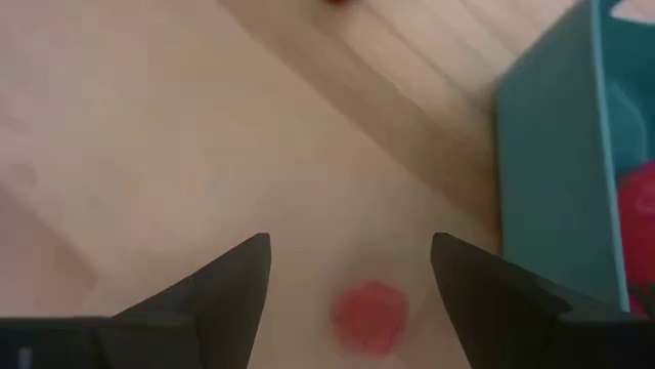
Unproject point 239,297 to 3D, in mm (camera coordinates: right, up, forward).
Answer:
(-19, -26, 76)

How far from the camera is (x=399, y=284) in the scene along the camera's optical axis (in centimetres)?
14.0

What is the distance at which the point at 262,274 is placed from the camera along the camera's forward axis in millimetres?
93

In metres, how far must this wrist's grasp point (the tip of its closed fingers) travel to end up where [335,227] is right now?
0.031

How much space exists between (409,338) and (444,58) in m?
0.131

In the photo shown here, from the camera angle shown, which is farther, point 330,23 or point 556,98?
point 330,23

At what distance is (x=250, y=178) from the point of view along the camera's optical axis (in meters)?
0.136

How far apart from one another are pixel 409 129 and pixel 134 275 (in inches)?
5.06

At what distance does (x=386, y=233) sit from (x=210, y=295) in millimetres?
93

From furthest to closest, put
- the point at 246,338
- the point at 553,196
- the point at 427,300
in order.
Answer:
the point at 427,300, the point at 553,196, the point at 246,338

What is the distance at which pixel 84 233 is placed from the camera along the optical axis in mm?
121

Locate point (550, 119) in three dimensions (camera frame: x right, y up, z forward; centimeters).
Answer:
(8.2, 2.4, 11.9)

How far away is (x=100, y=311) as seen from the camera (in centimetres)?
11.8

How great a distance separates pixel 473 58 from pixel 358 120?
0.235 ft

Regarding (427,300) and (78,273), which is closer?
(78,273)

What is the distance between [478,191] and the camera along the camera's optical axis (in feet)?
0.507

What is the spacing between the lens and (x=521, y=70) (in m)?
0.139

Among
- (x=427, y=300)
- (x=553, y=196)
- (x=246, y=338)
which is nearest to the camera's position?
(x=246, y=338)

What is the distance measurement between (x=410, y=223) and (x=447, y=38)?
9.6cm

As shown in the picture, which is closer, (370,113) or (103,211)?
(103,211)

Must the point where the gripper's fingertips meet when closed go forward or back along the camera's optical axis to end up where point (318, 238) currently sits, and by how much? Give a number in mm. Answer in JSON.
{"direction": "forward", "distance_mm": 28}

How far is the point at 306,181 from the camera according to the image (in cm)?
14.0

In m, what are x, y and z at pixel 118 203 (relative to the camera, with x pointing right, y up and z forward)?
(-0.078, -0.007, 0.125)

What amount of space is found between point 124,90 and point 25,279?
7.7 centimetres

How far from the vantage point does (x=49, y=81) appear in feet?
0.418

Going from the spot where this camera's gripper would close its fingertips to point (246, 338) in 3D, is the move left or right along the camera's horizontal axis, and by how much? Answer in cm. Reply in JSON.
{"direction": "left", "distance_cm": 3.0}

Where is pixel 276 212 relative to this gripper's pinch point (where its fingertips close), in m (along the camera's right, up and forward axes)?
(-0.030, 0.008, 0.026)
